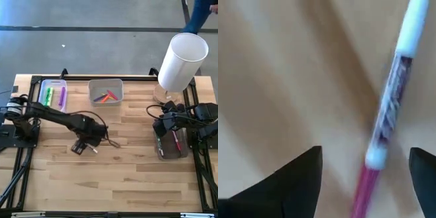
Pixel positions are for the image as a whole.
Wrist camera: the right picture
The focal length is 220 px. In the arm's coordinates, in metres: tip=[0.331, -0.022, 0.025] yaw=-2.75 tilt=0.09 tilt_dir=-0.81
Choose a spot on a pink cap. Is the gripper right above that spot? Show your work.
Pink cap: pixel (365, 195)
Spot straight below the gripper: (369, 148)
Gap right in the picture ≈ -0.002 m
Gap up in the picture ≈ -0.034 m
Picture right, in the arm's axes = (cos(yaw), sin(yaw)) = (cos(-2.75), sin(-2.75)) = (-0.924, -0.382)
Picture up, in the arm's axes = (-sin(yaw), cos(yaw)) = (0.382, -0.924)
Move = gap right × picture right + gap up × picture up = -0.002 × (-0.924, -0.382) + (-0.034) × (0.382, -0.924) = (-0.011, 0.032) m
Target = tip + move = (0.331, -0.022) + (-0.011, 0.032) = (0.320, 0.010) m
Length of the move = √((-0.011)² + 0.032²) = 0.034 m
Lined up (within 0.02 m)? 0.034 ≥ 0.02, so no
